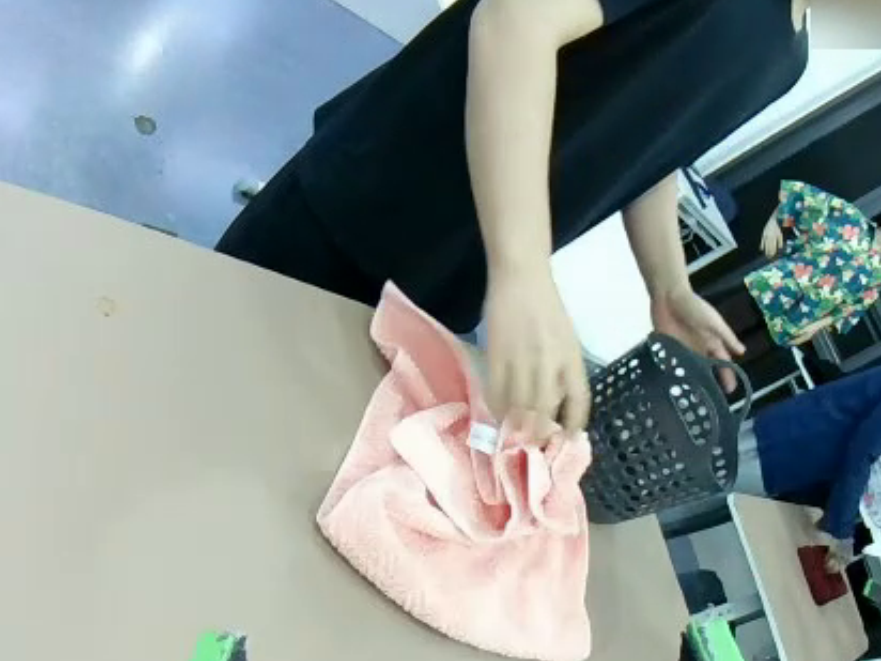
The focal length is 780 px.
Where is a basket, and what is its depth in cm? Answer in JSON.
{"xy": [663, 424], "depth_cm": 93.2}
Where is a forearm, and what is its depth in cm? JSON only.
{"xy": [657, 238], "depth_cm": 104.0}
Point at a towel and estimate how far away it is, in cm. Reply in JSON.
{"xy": [473, 535], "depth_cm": 76.9}
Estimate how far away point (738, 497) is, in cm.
205.4
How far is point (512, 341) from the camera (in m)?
0.670
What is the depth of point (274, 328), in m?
0.743
